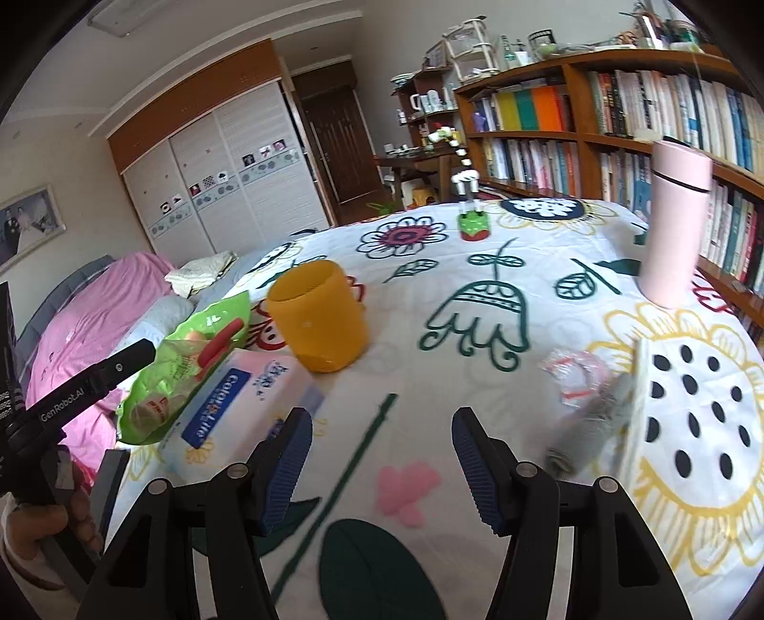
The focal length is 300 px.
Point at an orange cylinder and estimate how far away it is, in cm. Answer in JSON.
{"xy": [314, 308], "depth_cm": 21.1}
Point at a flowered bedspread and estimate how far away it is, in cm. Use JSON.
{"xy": [383, 526], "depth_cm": 14.5}
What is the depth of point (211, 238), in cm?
296.8
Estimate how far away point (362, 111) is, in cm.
399.2
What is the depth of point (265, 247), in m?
2.113
